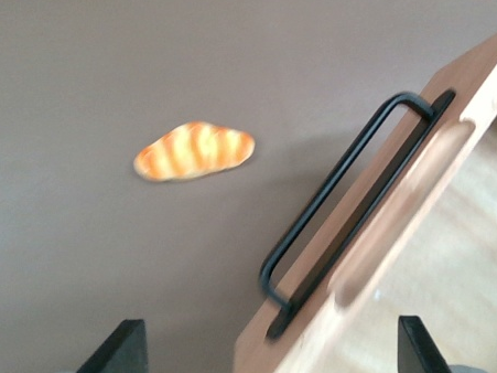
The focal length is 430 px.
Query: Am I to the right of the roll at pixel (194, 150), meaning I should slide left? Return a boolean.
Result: True
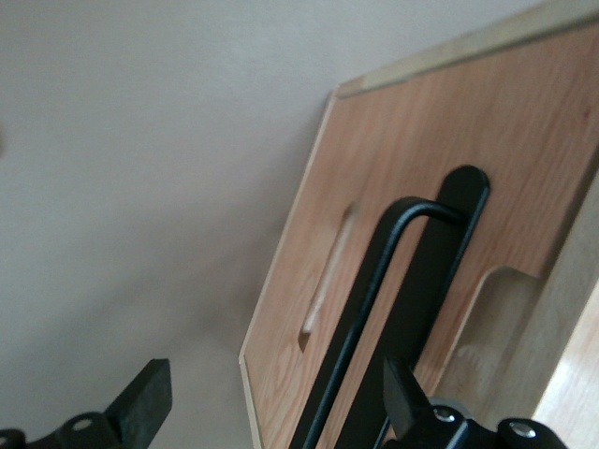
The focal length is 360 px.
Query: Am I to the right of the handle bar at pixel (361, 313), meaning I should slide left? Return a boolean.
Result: False
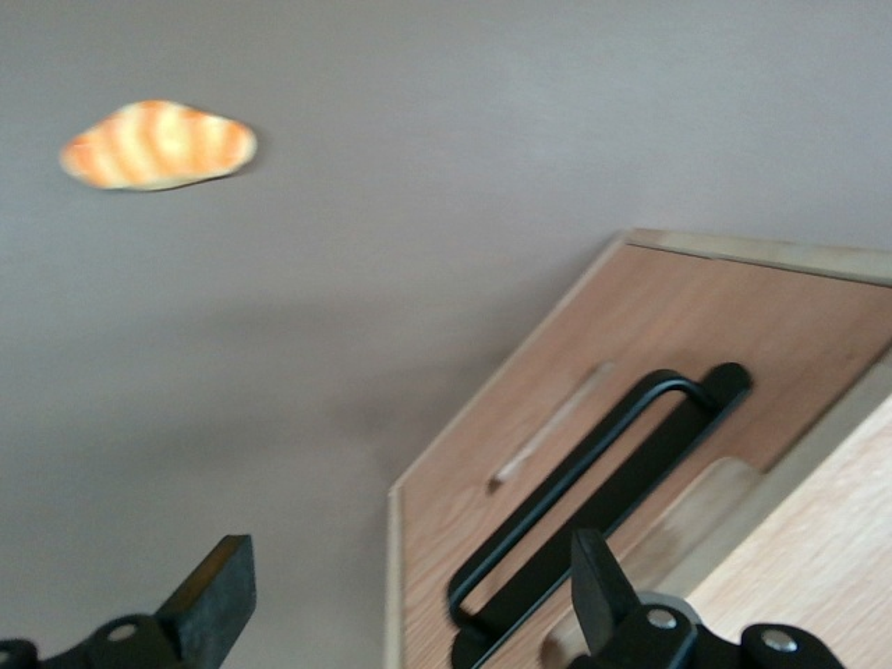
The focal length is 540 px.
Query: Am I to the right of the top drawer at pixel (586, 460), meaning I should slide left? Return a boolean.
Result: False
